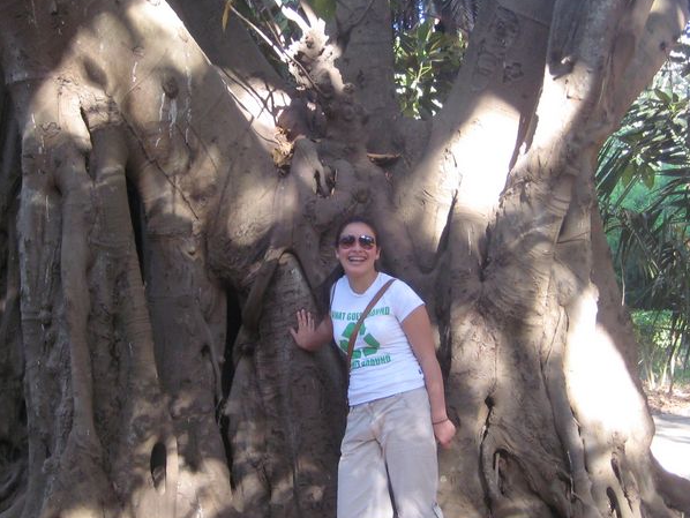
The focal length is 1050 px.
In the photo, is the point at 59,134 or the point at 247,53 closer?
the point at 59,134

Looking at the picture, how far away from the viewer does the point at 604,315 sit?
5.56 meters

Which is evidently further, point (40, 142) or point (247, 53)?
point (247, 53)

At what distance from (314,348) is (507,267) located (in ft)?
3.25

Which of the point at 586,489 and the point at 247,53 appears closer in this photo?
the point at 586,489

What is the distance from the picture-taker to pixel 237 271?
515cm

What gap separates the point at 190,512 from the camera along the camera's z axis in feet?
15.5

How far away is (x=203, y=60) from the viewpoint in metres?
5.01

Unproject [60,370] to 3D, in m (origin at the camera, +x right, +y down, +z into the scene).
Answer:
(-1.33, 0.52, 4.87)

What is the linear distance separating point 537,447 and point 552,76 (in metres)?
1.79

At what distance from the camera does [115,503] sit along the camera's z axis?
4.69 m

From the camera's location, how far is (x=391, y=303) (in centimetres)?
437

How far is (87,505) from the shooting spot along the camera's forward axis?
15.1 ft

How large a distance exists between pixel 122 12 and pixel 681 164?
351 centimetres

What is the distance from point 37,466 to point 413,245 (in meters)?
2.12

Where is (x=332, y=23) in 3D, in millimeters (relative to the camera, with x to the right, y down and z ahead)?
(-72, -1389, 6147)

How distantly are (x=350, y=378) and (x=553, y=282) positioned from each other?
3.94 feet

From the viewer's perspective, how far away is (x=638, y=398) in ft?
17.2

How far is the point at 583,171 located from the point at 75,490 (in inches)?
111

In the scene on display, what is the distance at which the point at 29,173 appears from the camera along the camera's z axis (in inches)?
195

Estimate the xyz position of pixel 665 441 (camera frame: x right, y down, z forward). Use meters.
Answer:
(3.52, 2.00, 11.58)
